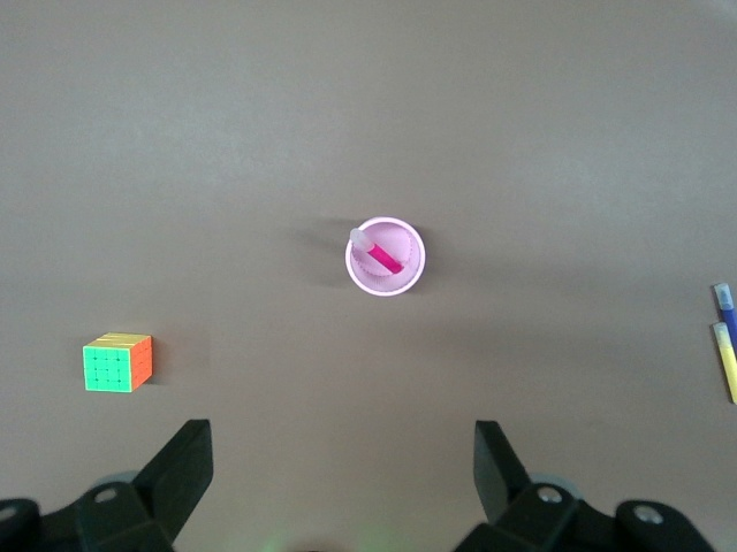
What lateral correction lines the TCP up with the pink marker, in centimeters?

right by 3

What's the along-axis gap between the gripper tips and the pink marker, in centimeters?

39

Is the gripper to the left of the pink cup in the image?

yep

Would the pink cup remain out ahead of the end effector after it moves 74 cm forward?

nope

